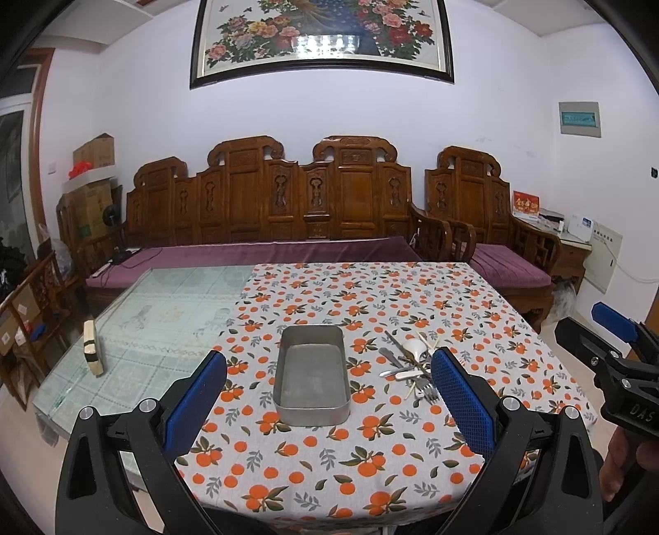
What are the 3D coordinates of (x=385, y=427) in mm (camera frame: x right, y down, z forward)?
(92, 241, 355)

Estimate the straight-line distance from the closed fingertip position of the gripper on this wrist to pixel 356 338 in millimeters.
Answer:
448

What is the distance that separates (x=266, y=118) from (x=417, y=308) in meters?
1.449

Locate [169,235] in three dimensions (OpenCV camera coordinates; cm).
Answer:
(-113.3, -31.6, 153.1)

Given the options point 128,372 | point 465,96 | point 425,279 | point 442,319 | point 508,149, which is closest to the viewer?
point 128,372

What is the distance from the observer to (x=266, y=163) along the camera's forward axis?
143.8cm

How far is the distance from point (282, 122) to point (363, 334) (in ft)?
4.637

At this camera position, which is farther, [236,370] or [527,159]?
[527,159]

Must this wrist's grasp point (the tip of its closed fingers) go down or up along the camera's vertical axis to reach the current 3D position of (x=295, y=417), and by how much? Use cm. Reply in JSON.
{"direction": "down", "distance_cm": 17.9}

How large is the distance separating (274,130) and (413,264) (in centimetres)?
119.6

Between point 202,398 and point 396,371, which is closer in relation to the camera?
point 202,398

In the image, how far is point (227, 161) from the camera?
1.425 meters

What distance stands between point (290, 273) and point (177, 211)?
3.994ft

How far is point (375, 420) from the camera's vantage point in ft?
1.212

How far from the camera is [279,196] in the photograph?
4.882ft

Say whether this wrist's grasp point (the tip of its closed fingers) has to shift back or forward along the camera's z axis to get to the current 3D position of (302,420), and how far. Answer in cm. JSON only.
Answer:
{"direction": "forward", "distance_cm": 22.2}

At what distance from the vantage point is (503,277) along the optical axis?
1.020 m

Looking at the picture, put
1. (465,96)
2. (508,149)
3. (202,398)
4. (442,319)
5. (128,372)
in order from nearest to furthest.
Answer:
(202,398) < (128,372) < (442,319) < (465,96) < (508,149)

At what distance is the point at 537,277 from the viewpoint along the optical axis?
1.017m

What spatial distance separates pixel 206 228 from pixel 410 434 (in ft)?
5.345

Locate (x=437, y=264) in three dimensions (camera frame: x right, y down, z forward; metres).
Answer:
(0.427, -0.061, 0.931)

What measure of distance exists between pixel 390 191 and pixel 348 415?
139.0 cm

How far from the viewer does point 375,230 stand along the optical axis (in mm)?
1526

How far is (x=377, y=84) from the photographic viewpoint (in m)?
1.237

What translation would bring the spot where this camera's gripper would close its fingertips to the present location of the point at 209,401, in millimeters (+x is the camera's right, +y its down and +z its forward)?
(-50, 17, -40)

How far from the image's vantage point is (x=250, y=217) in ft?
4.966

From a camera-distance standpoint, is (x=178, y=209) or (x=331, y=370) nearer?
(x=331, y=370)
